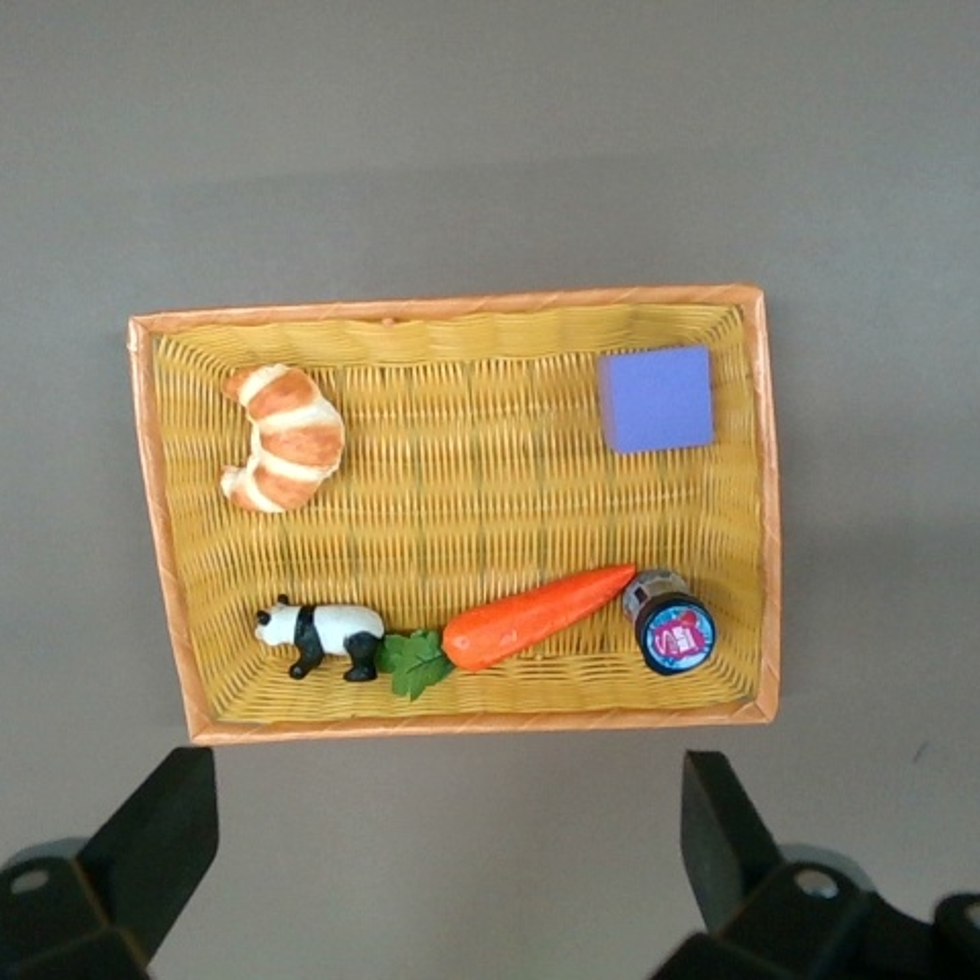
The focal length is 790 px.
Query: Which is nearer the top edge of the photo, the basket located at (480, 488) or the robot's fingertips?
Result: The basket located at (480, 488) is nearer the top of the photo than the robot's fingertips.
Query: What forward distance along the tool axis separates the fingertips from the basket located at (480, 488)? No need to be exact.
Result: That'd be 40 centimetres.
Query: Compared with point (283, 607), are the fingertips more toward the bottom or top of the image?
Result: The fingertips are nearer the bottom of the image than point (283, 607).
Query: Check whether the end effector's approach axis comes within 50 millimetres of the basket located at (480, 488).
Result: yes
